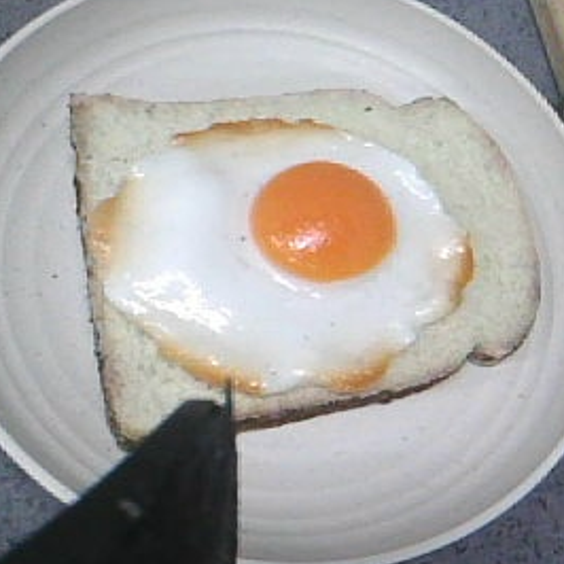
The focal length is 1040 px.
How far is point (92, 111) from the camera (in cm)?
30.8
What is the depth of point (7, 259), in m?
0.291
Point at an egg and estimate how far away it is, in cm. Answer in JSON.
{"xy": [280, 253], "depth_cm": 29.3}
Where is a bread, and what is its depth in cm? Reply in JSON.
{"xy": [115, 132], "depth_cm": 30.3}
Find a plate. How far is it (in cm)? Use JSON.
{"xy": [369, 486], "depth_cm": 28.7}
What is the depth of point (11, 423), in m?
0.253
